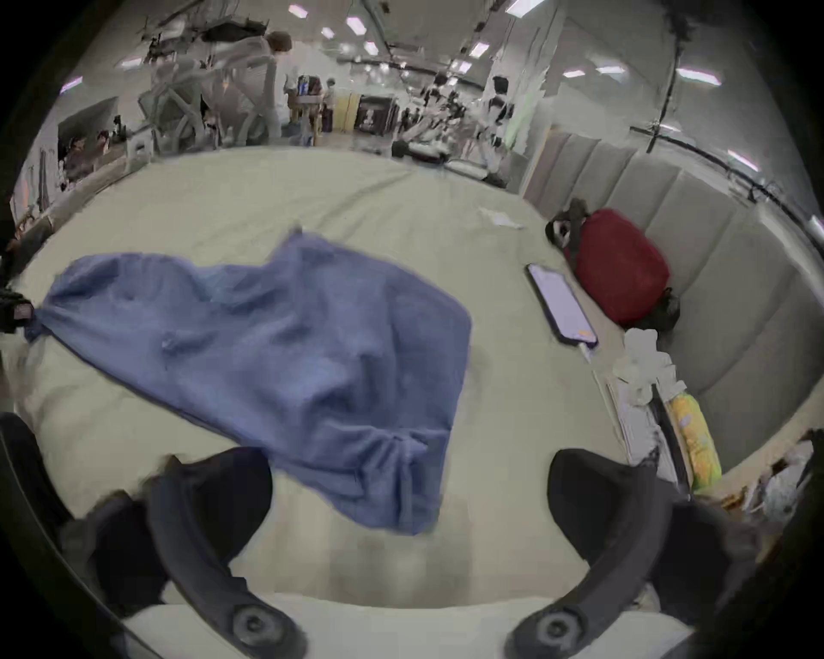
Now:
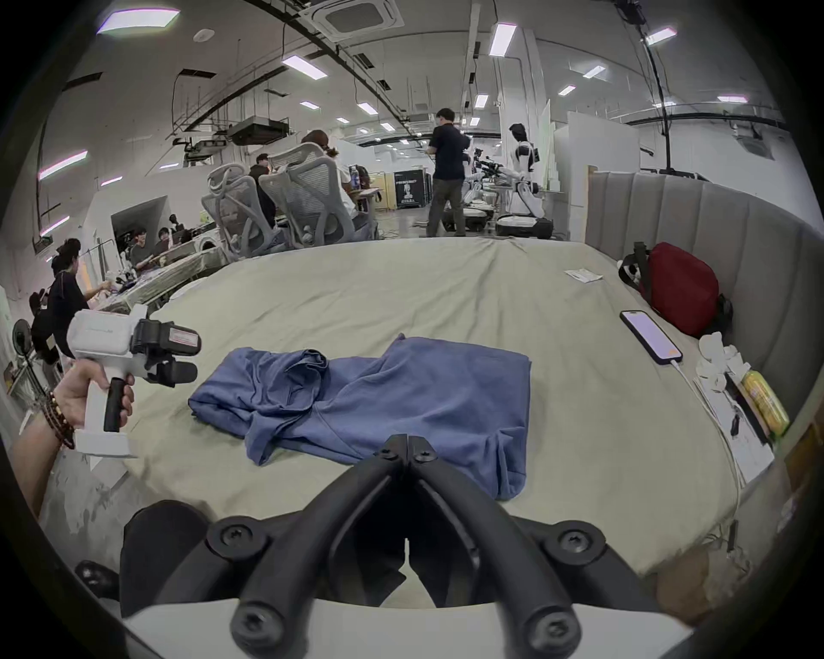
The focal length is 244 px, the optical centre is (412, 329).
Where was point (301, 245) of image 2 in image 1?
[221, 146]
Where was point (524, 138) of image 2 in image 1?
[504, 92]
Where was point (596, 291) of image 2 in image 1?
[507, 236]
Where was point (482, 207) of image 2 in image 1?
[438, 147]
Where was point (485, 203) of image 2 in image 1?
[444, 146]
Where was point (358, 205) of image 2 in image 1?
[297, 114]
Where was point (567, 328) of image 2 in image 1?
[436, 257]
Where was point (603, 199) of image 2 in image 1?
[556, 158]
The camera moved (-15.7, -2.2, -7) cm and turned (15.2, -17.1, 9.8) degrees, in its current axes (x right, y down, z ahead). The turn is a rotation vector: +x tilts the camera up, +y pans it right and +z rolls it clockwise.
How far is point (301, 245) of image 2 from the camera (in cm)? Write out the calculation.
In image 1: (221, 146)
Lens distortion: too large to triangulate
Depth: about 136.9 cm
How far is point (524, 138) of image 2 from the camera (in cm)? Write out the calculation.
In image 1: (504, 92)
Lens distortion: too large to triangulate
Depth: about 209.3 cm
